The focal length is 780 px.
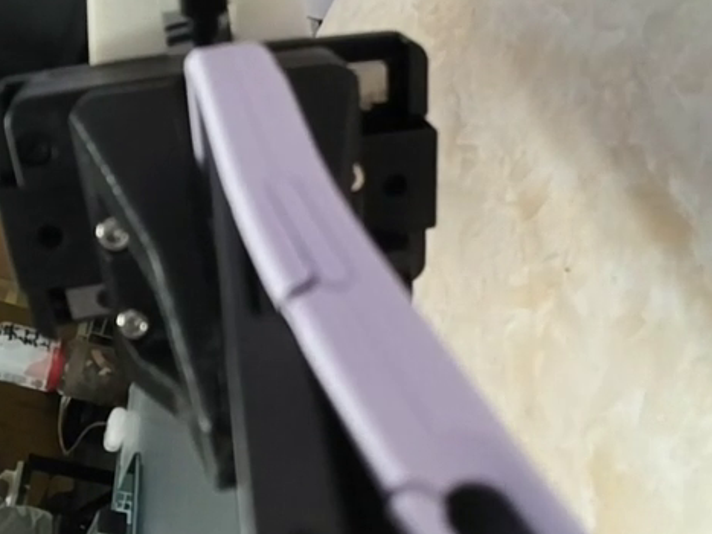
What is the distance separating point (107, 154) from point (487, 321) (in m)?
0.190

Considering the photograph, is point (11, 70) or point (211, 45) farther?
point (11, 70)

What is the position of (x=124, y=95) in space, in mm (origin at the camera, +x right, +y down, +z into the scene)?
(-43, -32, 140)

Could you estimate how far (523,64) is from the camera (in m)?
0.318

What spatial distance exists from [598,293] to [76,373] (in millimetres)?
836

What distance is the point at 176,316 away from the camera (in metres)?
0.112

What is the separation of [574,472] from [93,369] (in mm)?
833

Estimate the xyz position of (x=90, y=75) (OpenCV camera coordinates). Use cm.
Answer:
(-5.6, -4.1, 15.7)

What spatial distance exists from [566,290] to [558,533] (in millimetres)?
211

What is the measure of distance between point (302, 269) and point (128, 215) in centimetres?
6.3

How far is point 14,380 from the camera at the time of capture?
0.914 metres

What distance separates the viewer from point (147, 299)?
0.508 feet

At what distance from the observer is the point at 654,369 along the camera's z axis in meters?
0.207

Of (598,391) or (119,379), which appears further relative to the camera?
(119,379)

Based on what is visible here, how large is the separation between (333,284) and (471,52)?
32.0 cm

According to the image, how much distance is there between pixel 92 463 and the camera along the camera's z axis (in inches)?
140.17

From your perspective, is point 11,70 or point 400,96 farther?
point 11,70

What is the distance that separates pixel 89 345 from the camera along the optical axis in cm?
96.6

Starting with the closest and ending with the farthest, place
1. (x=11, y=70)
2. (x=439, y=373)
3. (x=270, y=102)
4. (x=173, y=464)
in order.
(x=439, y=373)
(x=270, y=102)
(x=11, y=70)
(x=173, y=464)

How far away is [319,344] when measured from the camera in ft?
0.209

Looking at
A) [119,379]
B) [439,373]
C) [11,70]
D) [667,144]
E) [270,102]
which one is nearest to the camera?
[439,373]

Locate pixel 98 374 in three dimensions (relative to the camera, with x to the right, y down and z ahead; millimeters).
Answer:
(-328, 136, 954)

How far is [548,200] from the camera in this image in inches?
10.89
